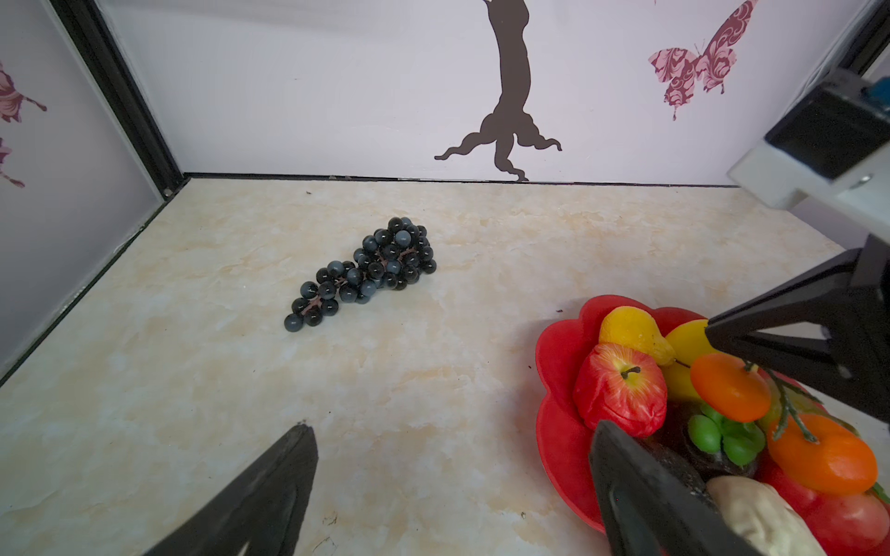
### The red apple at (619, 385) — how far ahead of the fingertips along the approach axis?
11.6 centimetres

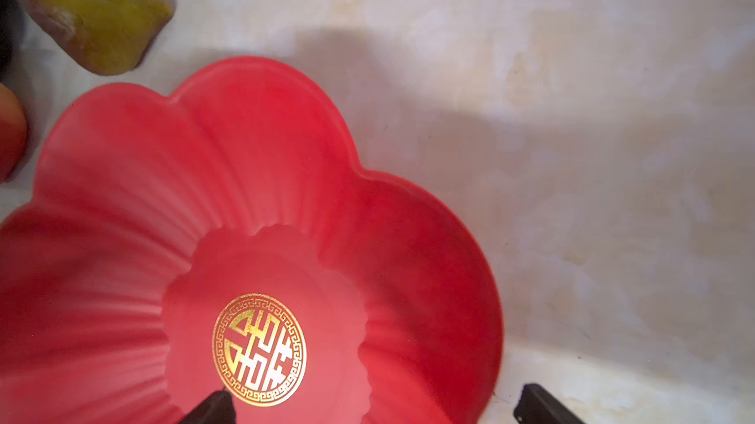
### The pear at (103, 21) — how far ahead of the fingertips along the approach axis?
13.3 centimetres

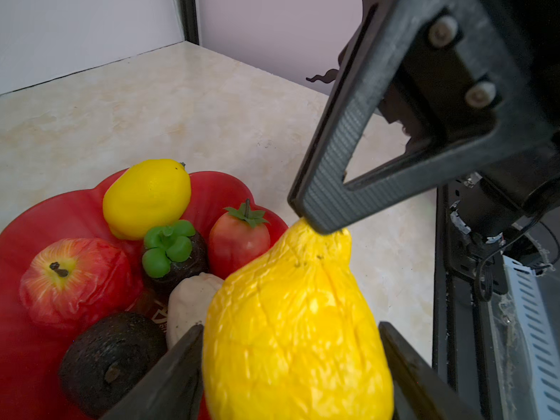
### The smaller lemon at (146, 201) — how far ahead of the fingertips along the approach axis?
13.2 centimetres

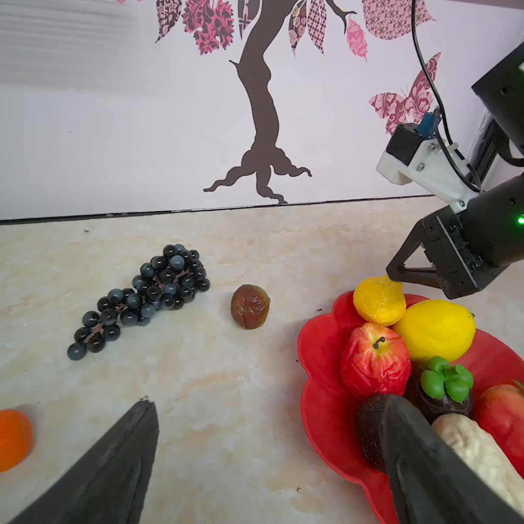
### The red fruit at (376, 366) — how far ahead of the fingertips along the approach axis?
13.9 centimetres

